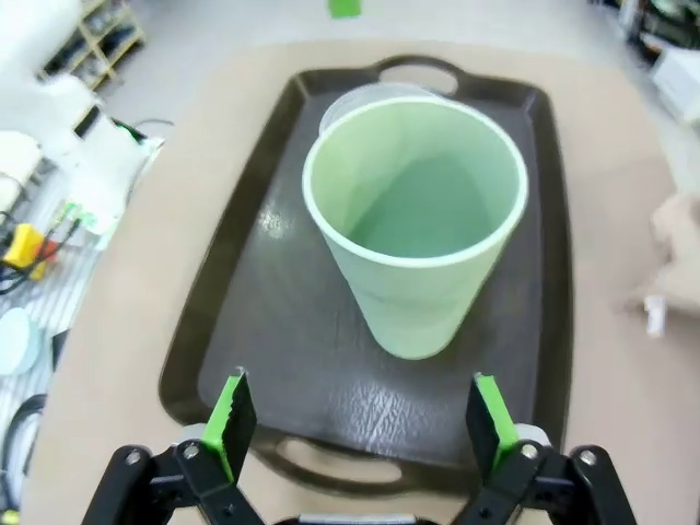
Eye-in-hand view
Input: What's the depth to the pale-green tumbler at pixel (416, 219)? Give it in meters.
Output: About 0.231 m
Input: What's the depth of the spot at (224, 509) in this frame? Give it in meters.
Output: About 0.072 m
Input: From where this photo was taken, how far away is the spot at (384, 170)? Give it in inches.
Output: About 7.8 in
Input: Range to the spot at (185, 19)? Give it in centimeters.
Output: About 251.1 cm
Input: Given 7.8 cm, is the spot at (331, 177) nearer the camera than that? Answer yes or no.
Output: No
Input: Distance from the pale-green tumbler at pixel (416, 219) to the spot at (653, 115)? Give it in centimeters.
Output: About 201.3 cm
